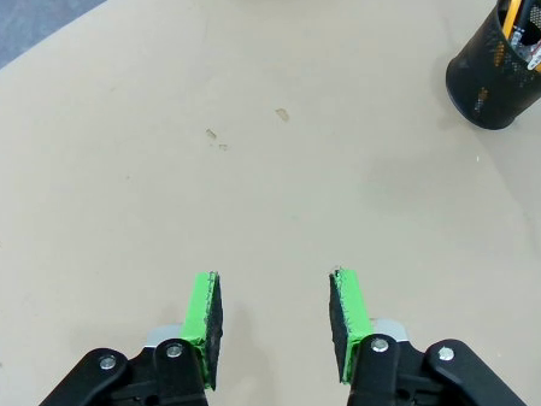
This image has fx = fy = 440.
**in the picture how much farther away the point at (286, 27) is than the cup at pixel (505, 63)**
Approx. 8.1 centimeters

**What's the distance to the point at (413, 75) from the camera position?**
Approx. 36.1 centimeters

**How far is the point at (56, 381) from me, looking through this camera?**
Approx. 28.0 centimeters

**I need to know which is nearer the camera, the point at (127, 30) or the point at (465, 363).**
The point at (465, 363)

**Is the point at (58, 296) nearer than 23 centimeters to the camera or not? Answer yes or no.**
No

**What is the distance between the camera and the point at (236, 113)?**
Approx. 34.0 centimeters

